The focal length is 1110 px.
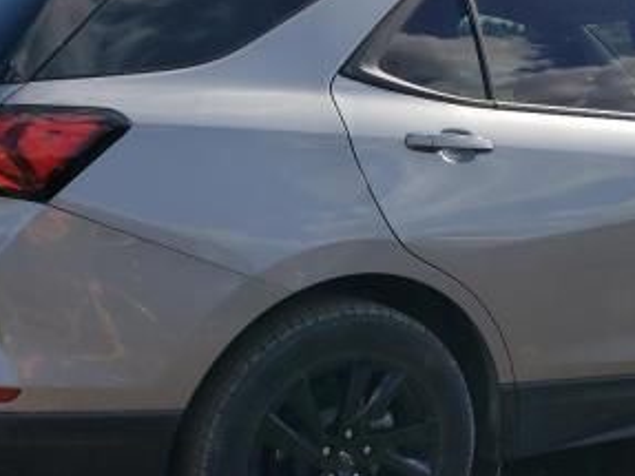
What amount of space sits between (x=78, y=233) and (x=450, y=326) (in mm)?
1103

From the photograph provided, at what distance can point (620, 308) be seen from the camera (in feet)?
10.8

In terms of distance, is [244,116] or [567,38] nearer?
[244,116]

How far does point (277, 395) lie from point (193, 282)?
0.37 m

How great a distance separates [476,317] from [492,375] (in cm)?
20

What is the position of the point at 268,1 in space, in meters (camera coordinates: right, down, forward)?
(-0.13, -0.65, 3.07)

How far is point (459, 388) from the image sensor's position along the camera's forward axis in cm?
308

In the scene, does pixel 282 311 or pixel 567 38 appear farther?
pixel 567 38

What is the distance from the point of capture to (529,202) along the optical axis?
312 centimetres

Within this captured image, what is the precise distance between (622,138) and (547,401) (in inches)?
33.0

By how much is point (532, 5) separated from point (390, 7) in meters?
0.53

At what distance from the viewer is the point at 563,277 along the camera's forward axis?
3.18 metres

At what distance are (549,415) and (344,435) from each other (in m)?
0.70

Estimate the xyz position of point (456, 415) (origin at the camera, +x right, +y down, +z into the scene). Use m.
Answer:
(0.39, 0.50, 3.10)

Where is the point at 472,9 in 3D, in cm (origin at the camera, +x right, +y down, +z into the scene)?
(47, -69, 329)

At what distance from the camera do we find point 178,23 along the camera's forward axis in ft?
9.77

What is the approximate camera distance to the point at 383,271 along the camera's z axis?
116 inches

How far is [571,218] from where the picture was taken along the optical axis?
3.16 m

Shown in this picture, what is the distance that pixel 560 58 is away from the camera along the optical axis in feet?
11.1

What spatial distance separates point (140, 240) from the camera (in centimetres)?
272

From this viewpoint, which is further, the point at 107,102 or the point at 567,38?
the point at 567,38
